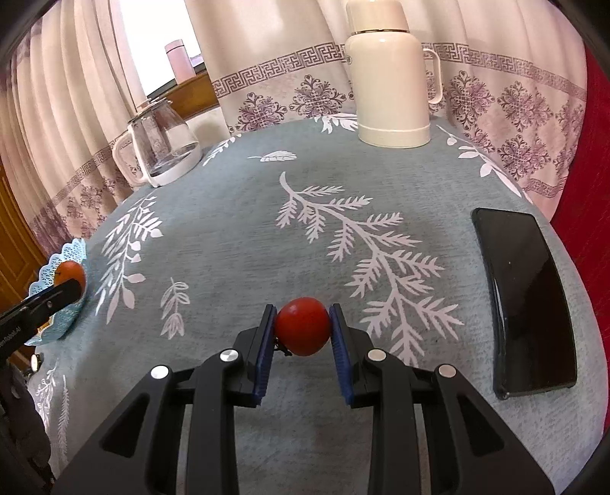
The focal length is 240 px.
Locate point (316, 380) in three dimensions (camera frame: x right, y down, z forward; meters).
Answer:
(0.008, 0.075, 0.121)

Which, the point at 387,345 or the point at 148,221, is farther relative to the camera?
the point at 148,221

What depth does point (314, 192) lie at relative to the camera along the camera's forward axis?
25.6 centimetres

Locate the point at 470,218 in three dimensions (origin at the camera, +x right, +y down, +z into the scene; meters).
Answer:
(0.155, -0.030, 0.176)

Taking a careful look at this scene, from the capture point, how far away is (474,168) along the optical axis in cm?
22.0

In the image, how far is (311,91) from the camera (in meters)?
0.479

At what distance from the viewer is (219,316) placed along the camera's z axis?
0.559ft

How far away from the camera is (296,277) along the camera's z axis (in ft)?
0.590

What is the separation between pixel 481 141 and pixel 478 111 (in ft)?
0.397

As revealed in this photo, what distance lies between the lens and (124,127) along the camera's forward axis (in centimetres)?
51.4

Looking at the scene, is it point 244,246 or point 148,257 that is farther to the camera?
point 148,257

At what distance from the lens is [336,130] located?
1.312ft

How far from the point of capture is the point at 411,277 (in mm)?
154

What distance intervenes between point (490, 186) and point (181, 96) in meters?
0.773

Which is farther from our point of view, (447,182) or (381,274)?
(447,182)

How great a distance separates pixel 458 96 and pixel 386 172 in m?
0.388

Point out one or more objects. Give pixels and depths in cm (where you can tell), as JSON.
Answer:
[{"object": "cream thermos", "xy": [391, 80], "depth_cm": 23.8}, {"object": "black phone", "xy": [528, 300]}, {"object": "small red tomato", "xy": [302, 331], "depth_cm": 10.4}]

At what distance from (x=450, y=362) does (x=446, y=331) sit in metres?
0.021
